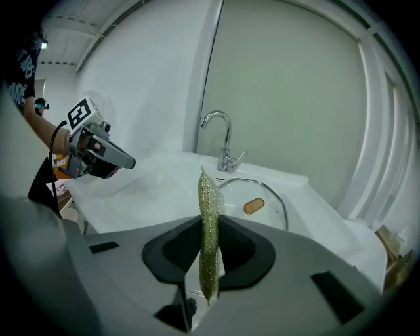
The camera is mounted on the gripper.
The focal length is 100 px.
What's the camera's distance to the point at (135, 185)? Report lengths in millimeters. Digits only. 320
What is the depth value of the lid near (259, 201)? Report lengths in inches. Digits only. 11.1
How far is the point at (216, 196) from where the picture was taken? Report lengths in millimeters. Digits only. 116
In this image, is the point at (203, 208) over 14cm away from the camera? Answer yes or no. no
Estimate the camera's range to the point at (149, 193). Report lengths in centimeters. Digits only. 36.2
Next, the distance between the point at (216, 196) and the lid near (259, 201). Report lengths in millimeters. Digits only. 232
